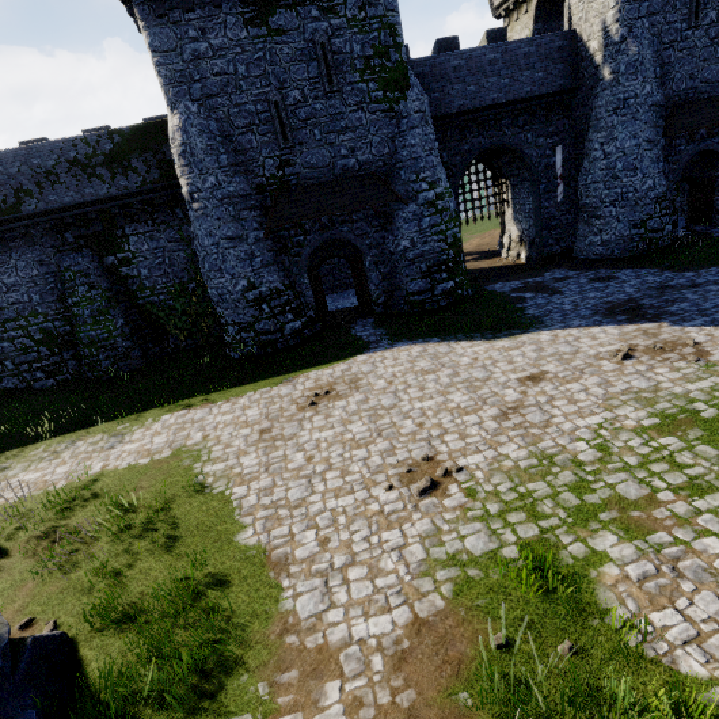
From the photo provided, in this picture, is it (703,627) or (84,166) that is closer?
(703,627)

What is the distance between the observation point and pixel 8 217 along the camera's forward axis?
19.3 metres

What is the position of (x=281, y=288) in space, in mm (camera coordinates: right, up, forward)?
(-3424, 3155, 19388)

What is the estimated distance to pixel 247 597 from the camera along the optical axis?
6.94 m

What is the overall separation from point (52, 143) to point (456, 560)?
73.9 ft

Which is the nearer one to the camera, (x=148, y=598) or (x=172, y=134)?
(x=148, y=598)

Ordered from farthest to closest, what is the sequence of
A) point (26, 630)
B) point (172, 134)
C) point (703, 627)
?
point (172, 134), point (26, 630), point (703, 627)

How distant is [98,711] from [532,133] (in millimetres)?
27329

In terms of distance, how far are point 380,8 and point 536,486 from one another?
62.2ft

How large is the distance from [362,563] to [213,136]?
16.9 metres

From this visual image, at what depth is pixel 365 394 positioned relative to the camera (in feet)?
41.8

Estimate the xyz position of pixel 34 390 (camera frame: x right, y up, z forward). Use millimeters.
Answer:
(-16277, -1541, 22306)

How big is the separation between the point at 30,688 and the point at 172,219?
1957cm

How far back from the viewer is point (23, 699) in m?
5.14

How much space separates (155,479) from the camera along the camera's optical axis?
10.9 m

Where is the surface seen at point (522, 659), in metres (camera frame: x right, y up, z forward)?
(1.97, -3.61, 5.15)

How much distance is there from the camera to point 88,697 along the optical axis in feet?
17.8

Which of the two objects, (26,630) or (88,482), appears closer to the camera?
(26,630)

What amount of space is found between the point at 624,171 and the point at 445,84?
968 centimetres

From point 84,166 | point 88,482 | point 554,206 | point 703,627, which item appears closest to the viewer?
point 703,627

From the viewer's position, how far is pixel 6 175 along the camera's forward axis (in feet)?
61.8

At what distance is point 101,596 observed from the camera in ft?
23.6

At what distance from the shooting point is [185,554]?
8.19 metres
